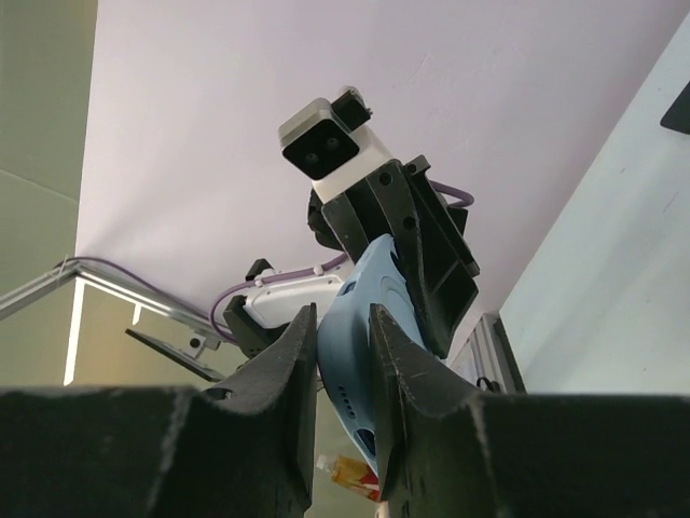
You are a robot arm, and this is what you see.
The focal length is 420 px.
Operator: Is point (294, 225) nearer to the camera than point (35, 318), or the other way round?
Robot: Pretty sure it's point (294, 225).
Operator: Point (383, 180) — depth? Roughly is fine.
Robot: The camera is 10 in from point (383, 180).
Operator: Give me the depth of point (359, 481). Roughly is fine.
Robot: Depth: 40 in.
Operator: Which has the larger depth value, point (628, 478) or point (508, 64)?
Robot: Point (508, 64) is the more distant one.
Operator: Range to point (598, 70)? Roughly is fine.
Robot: 27 in.
